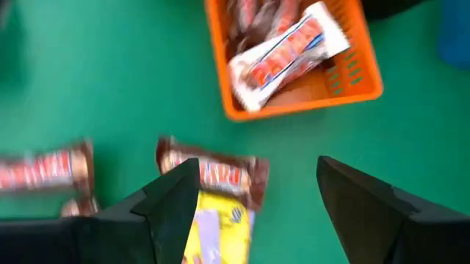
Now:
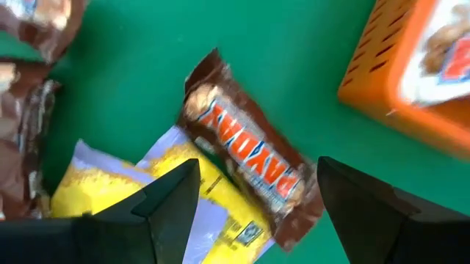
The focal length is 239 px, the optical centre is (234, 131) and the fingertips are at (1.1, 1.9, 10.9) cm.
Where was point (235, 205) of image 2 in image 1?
[218, 204]
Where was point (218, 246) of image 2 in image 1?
[223, 230]
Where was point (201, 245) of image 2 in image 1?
[211, 236]
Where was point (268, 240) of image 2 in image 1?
[249, 212]
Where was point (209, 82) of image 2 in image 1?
[167, 150]
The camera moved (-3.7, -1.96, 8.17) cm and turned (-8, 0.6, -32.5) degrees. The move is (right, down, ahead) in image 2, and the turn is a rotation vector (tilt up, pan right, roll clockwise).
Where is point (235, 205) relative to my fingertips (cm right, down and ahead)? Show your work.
Match in image 1: (218, 204)
Lens distortion: small
Corrected for the turn = (218, 204) rotated by (8, -0.6, 32.5) degrees = (189, 151)
Disparity in y = 151 - 205 = -54 px
Pixels from centre = 151 - 131 = 20 px
Depth = (focal length * move down - pixels from centre * move ahead) / disparity = (239 * (-1.96) - 20 * 8.17) / (-54) = (-468.44 - 163.4) / (-54) = -631.84 / (-54) = 11.7 cm
Right of the camera = (x - centre x) * depth / focal length = (235 - 234) * 11.7 / 239 = 0.0 cm
Down from the camera = (y - centre y) * depth / focal length = (205 - 131) * 11.7 / 239 = 3.6 cm
Offset = (right, down, depth) - fingertips = (0.0, 3.6, 11.7) - (1.1, 1.9, 10.9) = (-1.1, 1.7, 0.8) cm
Would the fingertips close on that exact spot? no
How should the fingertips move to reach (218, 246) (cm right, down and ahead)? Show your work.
Match in image 1: (223, 230)
Lens distortion: small
Corrected for the turn = (223, 230) rotated by (8, -0.6, 32.5) degrees = (181, 174)
Disparity in y = 174 - 246 = -72 px
Pixels from centre = 174 - 131 = 43 px
Depth = (focal length * move down - pixels from centre * move ahead) / disparity = (239 * (-1.96) - 43 * 8.17) / (-72) = (-468.44 - 351.31) / (-72) = -819.75 / (-72) = 11.4 cm
Right of the camera = (x - centre x) * depth / focal length = (218 - 234) * 11.4 / 239 = -0.8 cm
Down from the camera = (y - centre y) * depth / focal length = (246 - 131) * 11.4 / 239 = 5.5 cm
Offset = (right, down, depth) - fingertips = (-0.8, 5.5, 11.4) - (1.1, 1.9, 10.9) = (-1.9, 3.6, 0.5) cm
Would the fingertips close on that exact spot? no
